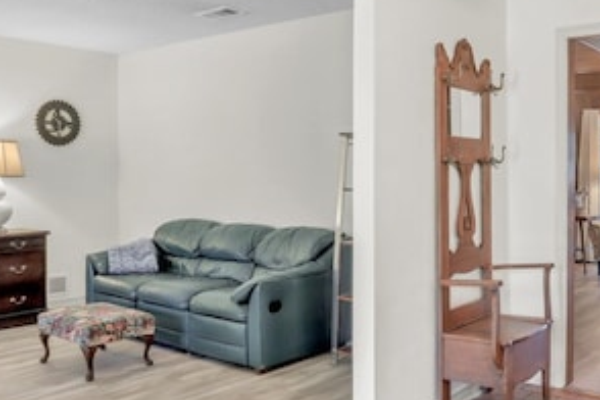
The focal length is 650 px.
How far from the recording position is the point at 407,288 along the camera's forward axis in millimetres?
3239

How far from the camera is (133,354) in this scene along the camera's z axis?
508cm

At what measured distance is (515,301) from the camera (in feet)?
13.0

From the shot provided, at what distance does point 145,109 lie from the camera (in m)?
7.04

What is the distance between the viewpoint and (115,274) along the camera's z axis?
5888 mm

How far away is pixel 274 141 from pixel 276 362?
206cm

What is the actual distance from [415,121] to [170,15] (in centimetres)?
301

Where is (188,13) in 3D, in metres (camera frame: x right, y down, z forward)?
(-0.89, -1.54, 5.46)

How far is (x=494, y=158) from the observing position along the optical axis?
12.6 ft

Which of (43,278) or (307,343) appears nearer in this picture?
(307,343)

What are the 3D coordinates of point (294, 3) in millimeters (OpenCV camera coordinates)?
(-23, -1527, 5001)

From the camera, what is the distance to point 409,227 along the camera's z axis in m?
3.25

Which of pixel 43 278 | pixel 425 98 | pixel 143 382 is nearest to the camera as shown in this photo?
pixel 425 98

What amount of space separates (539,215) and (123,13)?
3.72m

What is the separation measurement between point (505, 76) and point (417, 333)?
5.73 ft

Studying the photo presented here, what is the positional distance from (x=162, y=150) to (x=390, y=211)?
4.20m

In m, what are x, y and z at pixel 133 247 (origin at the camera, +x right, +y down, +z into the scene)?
(-1.42, 0.41, 5.96)

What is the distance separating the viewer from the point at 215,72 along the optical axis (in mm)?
6301

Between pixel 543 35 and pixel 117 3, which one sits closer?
pixel 543 35

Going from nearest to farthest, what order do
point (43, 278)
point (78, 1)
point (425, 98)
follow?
1. point (425, 98)
2. point (78, 1)
3. point (43, 278)

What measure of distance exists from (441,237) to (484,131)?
793 mm

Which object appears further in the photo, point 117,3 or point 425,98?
point 117,3

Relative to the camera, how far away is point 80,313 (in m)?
4.67
